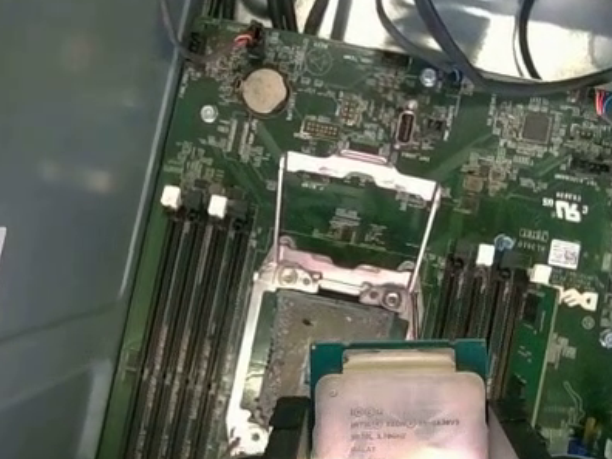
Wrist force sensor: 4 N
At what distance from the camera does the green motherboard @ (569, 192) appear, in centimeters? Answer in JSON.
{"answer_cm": 26.3}
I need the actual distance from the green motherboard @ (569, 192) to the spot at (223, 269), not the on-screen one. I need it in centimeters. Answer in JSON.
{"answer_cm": 15.7}
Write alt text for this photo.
A gripper holds a processor above an open socket on a green Dell circuit board.
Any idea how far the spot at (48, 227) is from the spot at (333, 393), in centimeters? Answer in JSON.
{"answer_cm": 11.1}
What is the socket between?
Two sets of memory slots
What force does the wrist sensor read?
4 N
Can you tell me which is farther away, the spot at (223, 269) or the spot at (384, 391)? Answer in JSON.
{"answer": "spot at (223, 269)"}
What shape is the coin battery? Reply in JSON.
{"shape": "round"}
